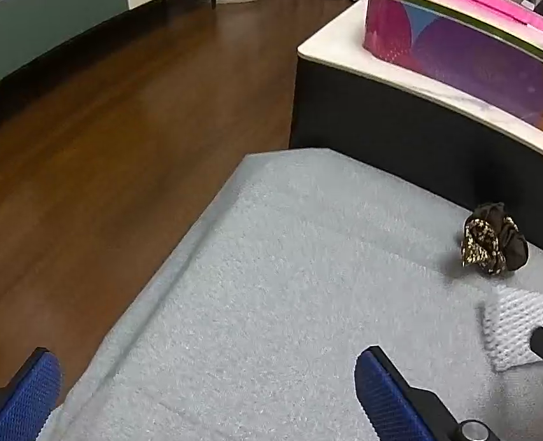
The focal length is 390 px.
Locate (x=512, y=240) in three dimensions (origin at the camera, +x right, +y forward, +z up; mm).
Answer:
(214, 297, -14)

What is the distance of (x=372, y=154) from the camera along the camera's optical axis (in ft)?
1.243

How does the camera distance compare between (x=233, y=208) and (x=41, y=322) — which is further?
(x=41, y=322)

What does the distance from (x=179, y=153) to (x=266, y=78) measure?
0.446 metres

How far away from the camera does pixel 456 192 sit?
1.167ft

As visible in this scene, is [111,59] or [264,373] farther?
[111,59]

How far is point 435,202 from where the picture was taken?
36.1 cm

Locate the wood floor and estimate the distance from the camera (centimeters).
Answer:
(18, 184), 78.2 centimeters

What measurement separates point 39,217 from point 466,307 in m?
0.788

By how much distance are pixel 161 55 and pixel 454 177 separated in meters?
1.187

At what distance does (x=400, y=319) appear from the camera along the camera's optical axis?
0.277m

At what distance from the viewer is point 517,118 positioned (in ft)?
1.012

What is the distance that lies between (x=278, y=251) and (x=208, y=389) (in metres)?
0.123

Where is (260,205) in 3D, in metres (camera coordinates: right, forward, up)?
(-0.010, 0.340, 0.013)

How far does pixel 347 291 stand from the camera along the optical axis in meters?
0.290

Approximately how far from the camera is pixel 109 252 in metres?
0.693

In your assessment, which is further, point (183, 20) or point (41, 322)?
point (183, 20)

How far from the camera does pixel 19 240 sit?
680 millimetres
